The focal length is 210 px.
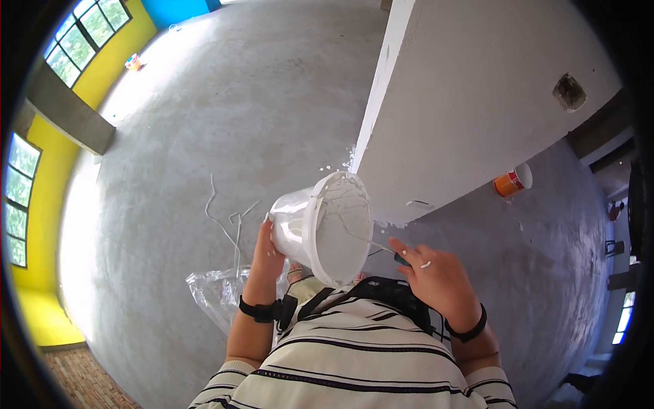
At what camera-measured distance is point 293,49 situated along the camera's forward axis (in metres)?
1.849

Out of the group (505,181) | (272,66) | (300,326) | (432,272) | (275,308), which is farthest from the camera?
(272,66)

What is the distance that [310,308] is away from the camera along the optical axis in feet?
1.295

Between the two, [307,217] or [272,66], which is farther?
[272,66]

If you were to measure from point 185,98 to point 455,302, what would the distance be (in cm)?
256.4

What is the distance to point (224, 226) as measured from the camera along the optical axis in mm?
1388

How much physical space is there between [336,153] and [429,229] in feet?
3.095

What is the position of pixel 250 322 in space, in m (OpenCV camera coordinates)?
(-0.138, 0.207, 0.326)

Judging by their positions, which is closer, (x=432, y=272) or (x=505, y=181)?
(x=432, y=272)

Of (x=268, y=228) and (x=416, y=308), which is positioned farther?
(x=416, y=308)

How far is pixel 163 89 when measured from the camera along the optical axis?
5.486 feet

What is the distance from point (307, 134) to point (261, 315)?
152.1 cm

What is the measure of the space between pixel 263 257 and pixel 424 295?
0.850 feet

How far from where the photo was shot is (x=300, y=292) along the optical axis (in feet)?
1.834

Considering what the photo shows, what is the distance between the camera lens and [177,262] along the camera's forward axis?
1341mm

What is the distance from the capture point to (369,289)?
39.8 cm

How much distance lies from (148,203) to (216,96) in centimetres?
122.5

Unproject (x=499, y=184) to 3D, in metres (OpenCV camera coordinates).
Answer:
(1.571, -0.218, 1.413)

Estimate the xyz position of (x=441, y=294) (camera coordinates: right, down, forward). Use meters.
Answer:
(0.159, 0.118, 0.238)

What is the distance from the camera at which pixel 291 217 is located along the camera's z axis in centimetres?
31.0

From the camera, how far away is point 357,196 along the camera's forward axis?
1.240 feet

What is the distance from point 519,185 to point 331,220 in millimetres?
1839

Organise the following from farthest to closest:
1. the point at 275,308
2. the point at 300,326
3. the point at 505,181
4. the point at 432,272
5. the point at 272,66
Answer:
the point at 272,66 > the point at 505,181 > the point at 275,308 > the point at 300,326 > the point at 432,272
